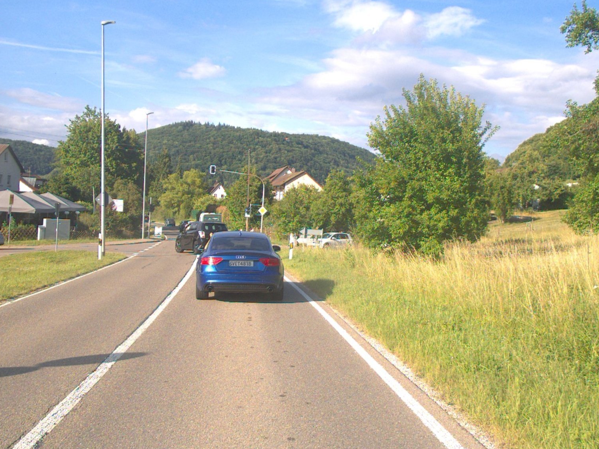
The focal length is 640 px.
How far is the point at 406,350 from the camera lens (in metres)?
7.95

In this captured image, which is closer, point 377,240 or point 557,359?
point 557,359

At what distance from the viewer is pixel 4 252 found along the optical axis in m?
35.3

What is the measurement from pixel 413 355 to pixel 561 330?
199 centimetres

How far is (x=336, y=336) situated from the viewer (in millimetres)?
9019

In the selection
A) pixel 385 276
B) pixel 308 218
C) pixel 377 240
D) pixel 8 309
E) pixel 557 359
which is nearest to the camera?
pixel 557 359

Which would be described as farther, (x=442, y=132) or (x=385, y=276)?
(x=442, y=132)

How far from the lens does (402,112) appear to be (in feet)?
80.8

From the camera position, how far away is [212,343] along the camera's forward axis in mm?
8239

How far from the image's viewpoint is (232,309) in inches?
457

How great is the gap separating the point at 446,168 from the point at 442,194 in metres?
1.06

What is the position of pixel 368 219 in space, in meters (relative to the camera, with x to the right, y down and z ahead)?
(2.68, -0.19, 24.90)

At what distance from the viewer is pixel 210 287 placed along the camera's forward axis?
1234 centimetres

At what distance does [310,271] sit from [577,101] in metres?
10.2

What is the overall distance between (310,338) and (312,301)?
13.9 feet

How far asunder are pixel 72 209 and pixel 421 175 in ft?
146

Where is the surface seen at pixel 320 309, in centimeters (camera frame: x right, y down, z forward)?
(39, 151, 1202)

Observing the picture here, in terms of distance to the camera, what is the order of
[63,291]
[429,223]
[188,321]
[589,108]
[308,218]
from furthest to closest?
[308,218]
[429,223]
[589,108]
[63,291]
[188,321]

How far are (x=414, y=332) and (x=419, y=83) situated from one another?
16415mm

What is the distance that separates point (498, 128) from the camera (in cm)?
2327

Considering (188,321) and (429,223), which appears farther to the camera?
(429,223)

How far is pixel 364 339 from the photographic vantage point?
894cm

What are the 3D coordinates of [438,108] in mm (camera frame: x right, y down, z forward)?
(4897, -3907, 22840)
